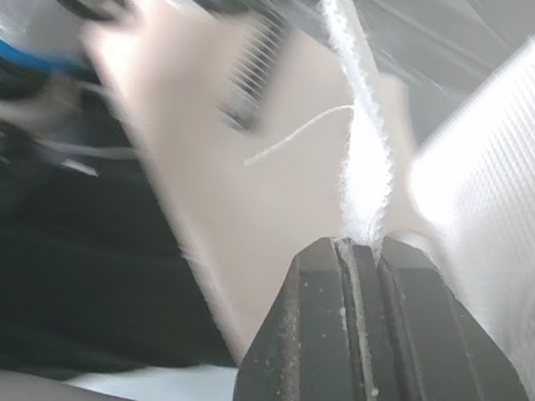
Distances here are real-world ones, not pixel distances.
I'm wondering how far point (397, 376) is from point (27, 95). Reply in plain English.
approx 0.249 meters
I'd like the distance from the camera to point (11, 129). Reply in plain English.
Estimated at 0.271 meters.
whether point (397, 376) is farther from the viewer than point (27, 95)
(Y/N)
N
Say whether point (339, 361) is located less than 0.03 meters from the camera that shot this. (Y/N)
N
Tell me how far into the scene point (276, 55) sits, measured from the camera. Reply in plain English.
The camera is 0.184 meters from point (276, 55).
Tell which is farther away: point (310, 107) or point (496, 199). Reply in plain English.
My answer is point (310, 107).
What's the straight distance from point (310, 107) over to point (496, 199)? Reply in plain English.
About 0.126 meters apart.
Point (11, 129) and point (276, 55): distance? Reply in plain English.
It's about 0.157 meters.
